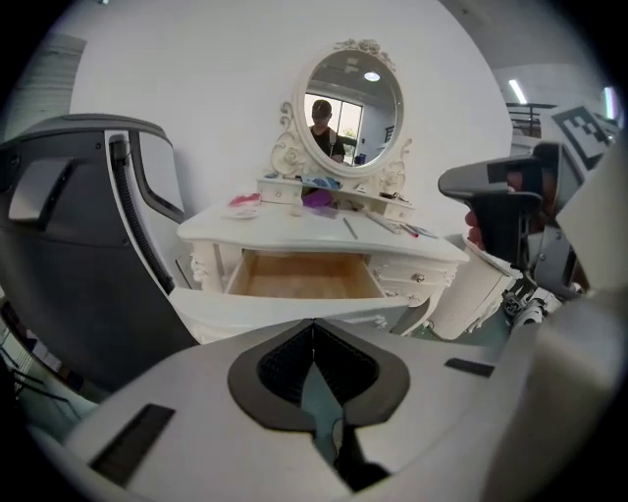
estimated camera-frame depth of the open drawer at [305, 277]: 42.2 cm.
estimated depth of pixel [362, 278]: 36.6 cm.
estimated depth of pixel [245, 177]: 58.1 cm.
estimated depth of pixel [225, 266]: 36.8 cm.
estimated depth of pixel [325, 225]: 41.2 cm.
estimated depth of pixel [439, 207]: 75.4 cm.
